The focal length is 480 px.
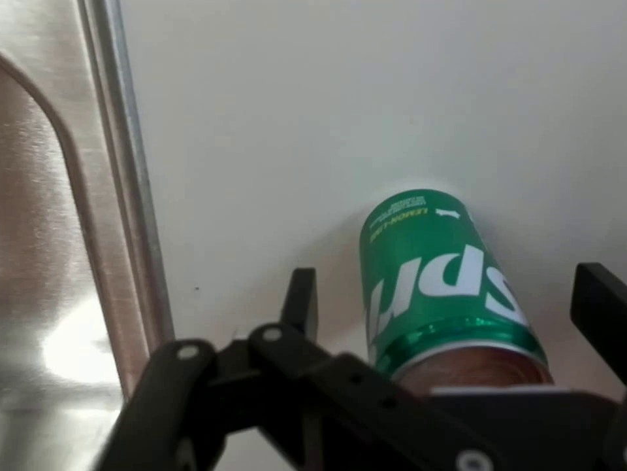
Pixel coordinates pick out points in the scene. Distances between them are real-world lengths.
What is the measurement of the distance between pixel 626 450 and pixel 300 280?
0.095 m

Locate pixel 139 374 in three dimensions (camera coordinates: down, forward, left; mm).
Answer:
(80, 285, 99)

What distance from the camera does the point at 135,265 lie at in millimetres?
244

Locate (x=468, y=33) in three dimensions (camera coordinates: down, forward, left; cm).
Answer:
(-7.9, 18.3, -6.1)

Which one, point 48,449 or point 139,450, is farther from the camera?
point 48,449

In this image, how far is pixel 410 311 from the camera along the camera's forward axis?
0.488ft

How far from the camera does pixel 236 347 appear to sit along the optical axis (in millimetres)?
121

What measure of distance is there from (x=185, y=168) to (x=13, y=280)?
0.375 ft

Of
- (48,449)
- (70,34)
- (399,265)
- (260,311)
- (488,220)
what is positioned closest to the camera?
(399,265)

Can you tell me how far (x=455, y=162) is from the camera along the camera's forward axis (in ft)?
0.688

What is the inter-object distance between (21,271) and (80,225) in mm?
46

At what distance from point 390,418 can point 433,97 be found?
0.150 metres

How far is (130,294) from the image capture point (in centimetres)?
25.3

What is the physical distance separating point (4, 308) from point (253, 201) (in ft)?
0.497

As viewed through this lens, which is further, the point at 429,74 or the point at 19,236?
the point at 19,236

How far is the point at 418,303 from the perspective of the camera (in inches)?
5.87

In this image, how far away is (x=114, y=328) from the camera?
0.268 m

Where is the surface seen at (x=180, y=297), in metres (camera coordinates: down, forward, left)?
(0.032, 0.256, 0.068)

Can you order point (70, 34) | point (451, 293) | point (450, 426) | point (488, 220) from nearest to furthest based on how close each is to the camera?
point (450, 426)
point (451, 293)
point (70, 34)
point (488, 220)

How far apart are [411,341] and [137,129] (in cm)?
14.6

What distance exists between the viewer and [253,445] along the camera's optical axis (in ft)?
1.043

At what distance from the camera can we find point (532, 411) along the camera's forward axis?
0.292ft

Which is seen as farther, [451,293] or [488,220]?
[488,220]
